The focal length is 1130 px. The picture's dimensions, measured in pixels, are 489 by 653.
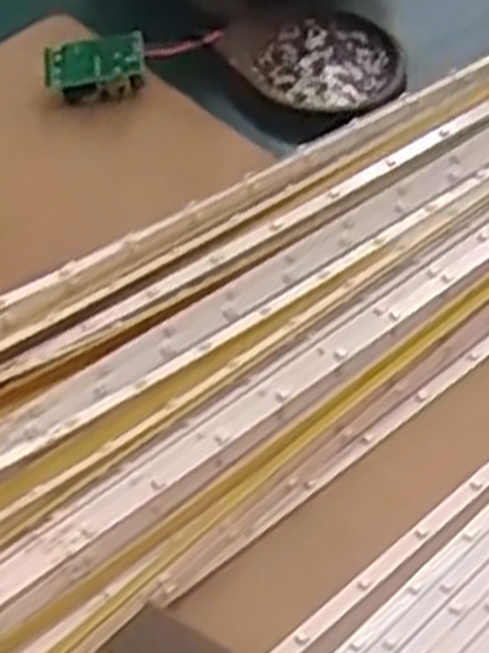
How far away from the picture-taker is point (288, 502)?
0.34 meters

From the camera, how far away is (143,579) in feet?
1.03

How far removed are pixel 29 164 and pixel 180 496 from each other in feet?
0.51

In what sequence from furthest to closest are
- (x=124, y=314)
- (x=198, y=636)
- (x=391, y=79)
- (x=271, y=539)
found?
1. (x=391, y=79)
2. (x=124, y=314)
3. (x=271, y=539)
4. (x=198, y=636)

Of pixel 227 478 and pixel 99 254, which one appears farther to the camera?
pixel 99 254

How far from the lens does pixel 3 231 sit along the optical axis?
1.338 ft

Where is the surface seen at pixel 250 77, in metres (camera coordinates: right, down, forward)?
(0.002, -0.097, 0.455)

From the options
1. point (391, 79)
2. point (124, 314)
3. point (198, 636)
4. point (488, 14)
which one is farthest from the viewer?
point (488, 14)

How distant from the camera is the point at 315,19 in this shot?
47.5 centimetres

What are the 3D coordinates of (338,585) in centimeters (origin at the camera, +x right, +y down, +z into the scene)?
(2.8, 7.6, 32.7)

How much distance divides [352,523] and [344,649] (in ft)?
0.14

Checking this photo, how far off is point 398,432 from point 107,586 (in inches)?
4.15

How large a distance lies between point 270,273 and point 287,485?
0.261 feet

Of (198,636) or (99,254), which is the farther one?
(99,254)

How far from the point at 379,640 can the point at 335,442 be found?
0.211 feet

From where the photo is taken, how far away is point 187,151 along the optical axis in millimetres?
435

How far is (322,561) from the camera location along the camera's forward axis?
1.083 feet

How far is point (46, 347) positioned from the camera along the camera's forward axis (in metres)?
0.36

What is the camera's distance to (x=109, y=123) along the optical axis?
443mm

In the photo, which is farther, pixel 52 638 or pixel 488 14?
pixel 488 14

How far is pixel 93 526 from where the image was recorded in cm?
31.3

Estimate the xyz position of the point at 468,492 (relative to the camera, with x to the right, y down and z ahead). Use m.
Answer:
(0.069, 0.051, 0.346)
